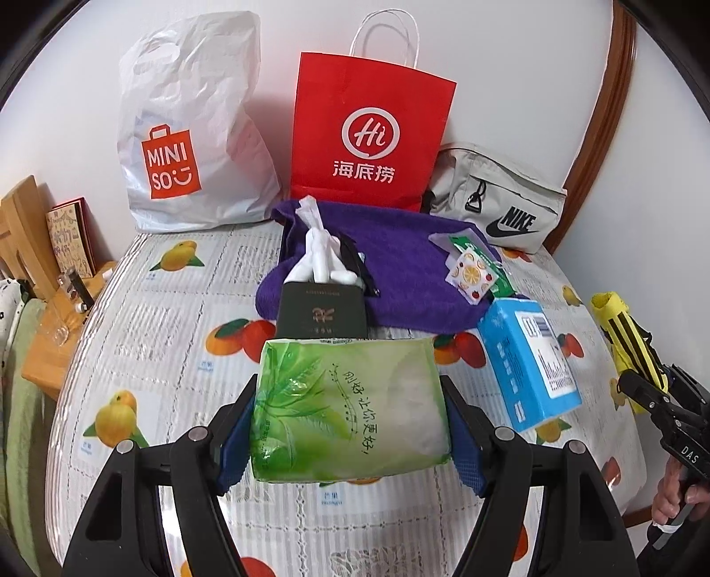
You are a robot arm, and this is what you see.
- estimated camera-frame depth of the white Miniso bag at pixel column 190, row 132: 23 centimetres
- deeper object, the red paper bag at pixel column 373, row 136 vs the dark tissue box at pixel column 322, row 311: the red paper bag
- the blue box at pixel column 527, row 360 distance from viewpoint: 24 centimetres
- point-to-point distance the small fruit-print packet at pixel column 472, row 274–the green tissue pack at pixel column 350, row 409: 32 centimetres
